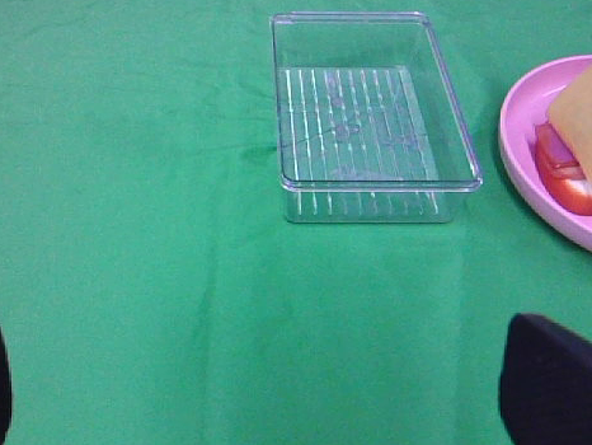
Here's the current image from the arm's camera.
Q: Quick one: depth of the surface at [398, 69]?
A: 559 mm.
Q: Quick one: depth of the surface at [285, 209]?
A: 452 mm.
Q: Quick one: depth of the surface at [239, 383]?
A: 373 mm.
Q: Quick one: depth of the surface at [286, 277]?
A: 420 mm.
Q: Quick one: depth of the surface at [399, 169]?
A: 485 mm.
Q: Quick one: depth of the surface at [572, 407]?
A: 103 mm.
